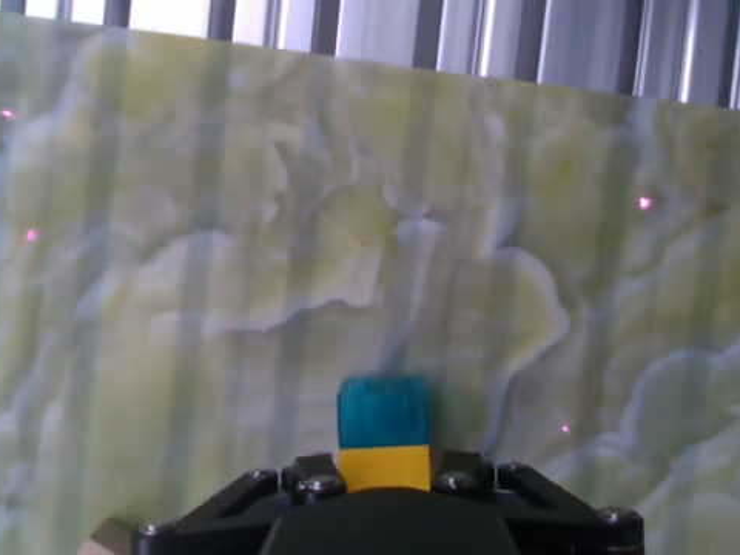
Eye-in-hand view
How far apart are pixel [93, 372] and pixel [96, 153] in real space, point to point?
Options: 3.9 cm | 2.6 cm | 5.8 cm | 8.5 cm
=> 8.5 cm
Estimate how far pixel [709, 158] lies from pixel [273, 187] in the physical scene.
Options: 82.3 cm | 17.2 cm | 180.2 cm | 37.6 cm
=> 17.2 cm
What's the camera depth reading for pixel [96, 153]?
Options: 46.4 cm | 27.5 cm | 131.6 cm | 78.1 cm
=> 27.5 cm
